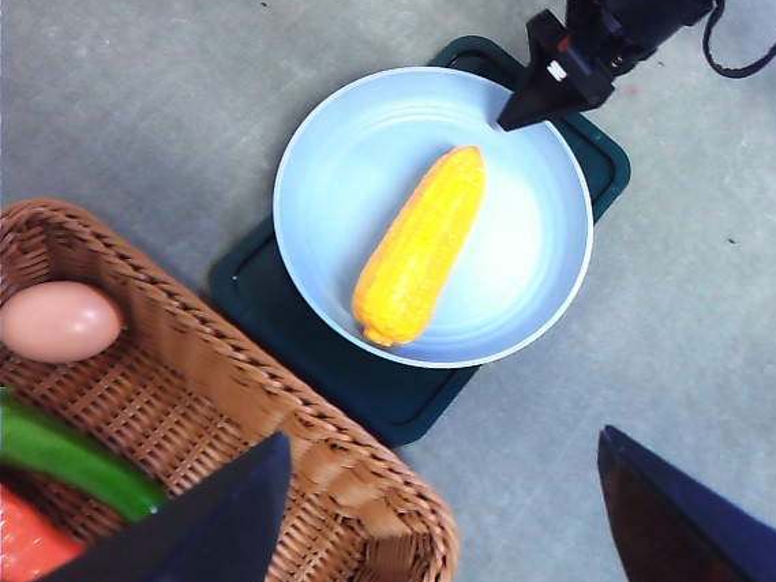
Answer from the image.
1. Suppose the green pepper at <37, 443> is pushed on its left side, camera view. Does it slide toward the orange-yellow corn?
yes
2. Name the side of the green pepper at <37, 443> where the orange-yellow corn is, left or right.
right
